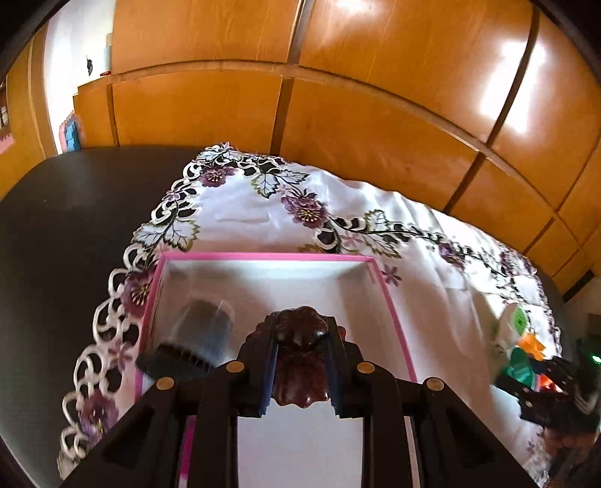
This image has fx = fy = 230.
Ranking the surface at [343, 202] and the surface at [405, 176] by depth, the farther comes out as the surface at [405, 176].
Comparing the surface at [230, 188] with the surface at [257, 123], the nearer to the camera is the surface at [230, 188].
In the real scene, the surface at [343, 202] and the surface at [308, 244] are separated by 10 centimetres, point to point.
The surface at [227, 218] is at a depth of 24 centimetres.
